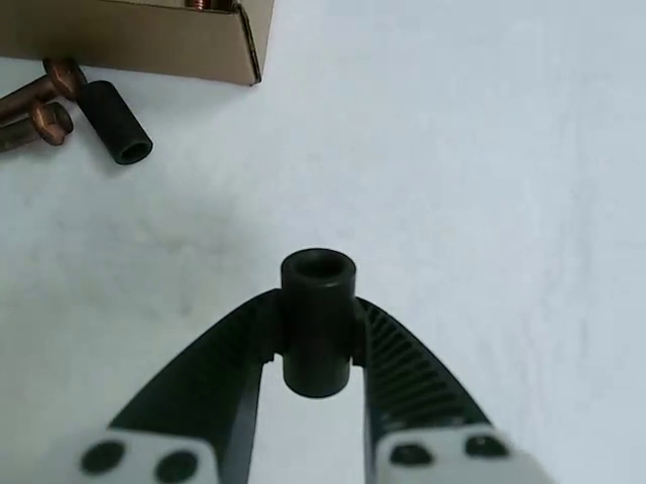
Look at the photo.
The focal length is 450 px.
Point (508, 151) is how far from the cardboard box at (131, 41)? (Unit: m) Answer: about 0.178m
Along the viewing direction, how far away is point (470, 188)? (Unit: m) Answer: about 0.214m
How far is the black sleeve at (318, 320) from me, looking through this camera? (Unit: m) Answer: about 0.121m
